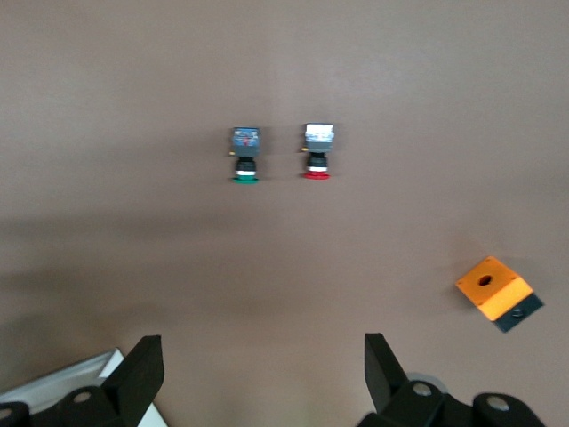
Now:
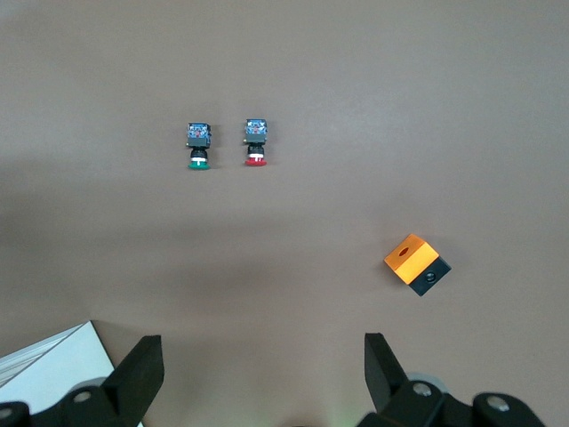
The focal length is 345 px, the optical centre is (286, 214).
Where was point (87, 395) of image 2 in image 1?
on the gripper
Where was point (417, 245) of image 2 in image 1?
[505, 278]
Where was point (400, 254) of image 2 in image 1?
[480, 283]
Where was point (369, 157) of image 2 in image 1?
[451, 168]
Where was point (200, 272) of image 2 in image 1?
[245, 297]
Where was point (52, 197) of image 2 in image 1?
[65, 213]
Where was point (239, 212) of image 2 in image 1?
[292, 231]
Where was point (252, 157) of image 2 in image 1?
[313, 170]
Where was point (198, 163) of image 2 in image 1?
[245, 177]
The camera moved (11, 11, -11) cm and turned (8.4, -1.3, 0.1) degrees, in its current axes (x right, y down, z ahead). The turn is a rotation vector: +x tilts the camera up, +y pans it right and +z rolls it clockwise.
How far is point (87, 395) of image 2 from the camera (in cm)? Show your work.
Match in image 1: it moves with the camera, so can't triangulate
Depth by eye: about 10.5 cm
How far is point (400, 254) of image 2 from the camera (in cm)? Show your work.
Match in image 1: (480, 283)
Lens distortion: small
Without the rotation = (480, 283) rotated by (-8.4, 1.3, -0.1) degrees = (499, 339)
Parallax in x = 499 - 400 = 99 px
Pixels from centre = 499 - 286 = 213 px
Depth = (focal length * move right - pixels from centre * move ahead) / parallax = (345 * 11 - 213 * (-11)) / 99 = (3795 - (-2343)) / 99 = 6138 / 99 = 62.0 cm
